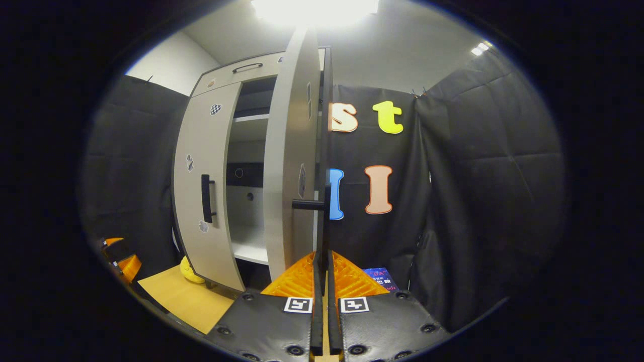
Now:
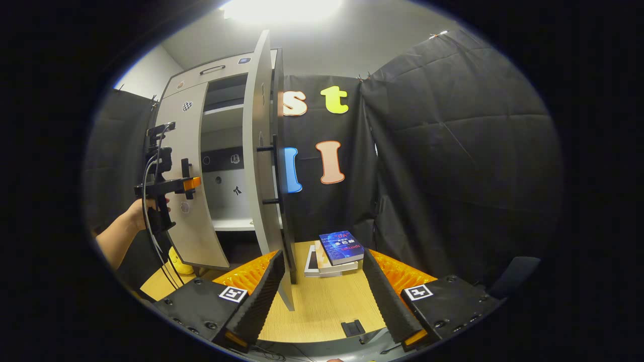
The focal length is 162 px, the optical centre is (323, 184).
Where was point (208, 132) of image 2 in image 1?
[241, 142]
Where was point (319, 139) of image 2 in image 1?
[369, 162]
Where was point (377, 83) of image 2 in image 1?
[435, 101]
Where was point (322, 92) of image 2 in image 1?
[374, 107]
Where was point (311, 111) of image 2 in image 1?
[362, 129]
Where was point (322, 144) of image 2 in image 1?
[372, 168]
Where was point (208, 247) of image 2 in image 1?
[223, 271]
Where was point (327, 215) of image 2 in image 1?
[365, 246]
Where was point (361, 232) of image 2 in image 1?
[398, 268]
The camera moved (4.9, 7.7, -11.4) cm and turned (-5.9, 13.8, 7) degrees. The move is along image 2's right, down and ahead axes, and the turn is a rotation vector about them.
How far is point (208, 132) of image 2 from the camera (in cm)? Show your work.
Same point in image 1: (241, 142)
Lens distortion: too large to triangulate
Depth by eye ≈ 64.8 cm
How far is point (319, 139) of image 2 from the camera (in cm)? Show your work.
Same point in image 1: (369, 162)
Lens distortion: too large to triangulate
Depth by eye ≈ 107.5 cm
